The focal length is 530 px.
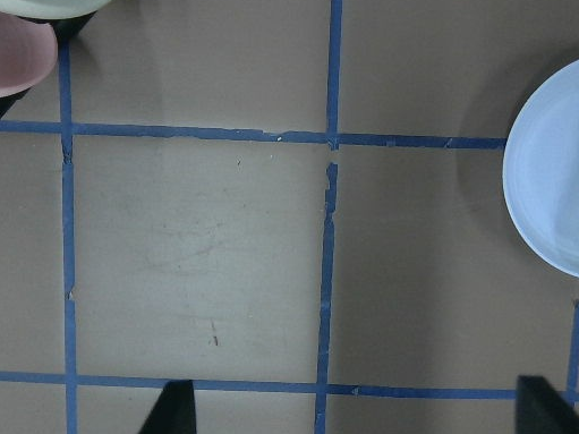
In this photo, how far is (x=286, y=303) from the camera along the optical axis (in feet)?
1.669

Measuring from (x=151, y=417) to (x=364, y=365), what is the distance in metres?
0.420

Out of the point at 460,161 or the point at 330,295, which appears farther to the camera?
the point at 330,295

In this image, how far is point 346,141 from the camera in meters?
0.473

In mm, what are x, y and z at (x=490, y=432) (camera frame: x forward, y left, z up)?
(526, -200, -215)

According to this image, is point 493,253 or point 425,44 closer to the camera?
point 425,44

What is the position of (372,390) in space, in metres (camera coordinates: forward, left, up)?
(0.522, -0.081, -0.170)

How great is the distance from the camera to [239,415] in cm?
53.7

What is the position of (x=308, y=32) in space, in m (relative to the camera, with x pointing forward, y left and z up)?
(0.454, -0.017, 0.160)

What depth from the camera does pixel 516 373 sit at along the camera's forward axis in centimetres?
51.2

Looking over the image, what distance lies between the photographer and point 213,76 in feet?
1.529

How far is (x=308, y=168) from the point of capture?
48.0 cm

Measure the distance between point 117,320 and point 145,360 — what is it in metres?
0.049

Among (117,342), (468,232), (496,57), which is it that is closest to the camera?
(496,57)

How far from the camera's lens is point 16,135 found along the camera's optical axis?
0.486 m

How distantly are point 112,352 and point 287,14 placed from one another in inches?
14.10

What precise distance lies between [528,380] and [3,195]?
49.1 centimetres

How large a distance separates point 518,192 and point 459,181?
5.3cm

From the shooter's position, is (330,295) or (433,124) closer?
(433,124)

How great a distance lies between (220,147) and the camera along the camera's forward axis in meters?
0.480

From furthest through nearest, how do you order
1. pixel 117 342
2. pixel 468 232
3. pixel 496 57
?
1. pixel 117 342
2. pixel 468 232
3. pixel 496 57

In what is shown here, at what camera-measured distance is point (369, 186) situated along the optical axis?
18.94 inches

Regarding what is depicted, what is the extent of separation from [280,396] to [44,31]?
388mm
